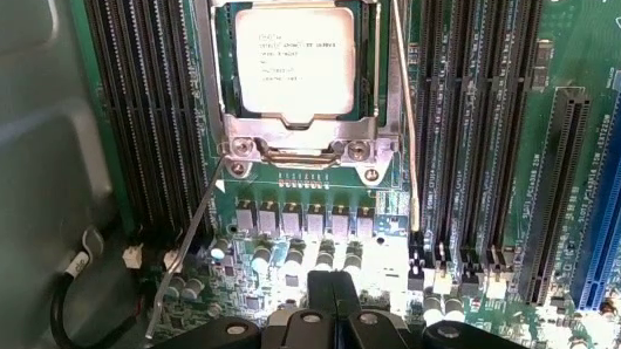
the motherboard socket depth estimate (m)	0.174
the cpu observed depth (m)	0.166
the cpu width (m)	0.044
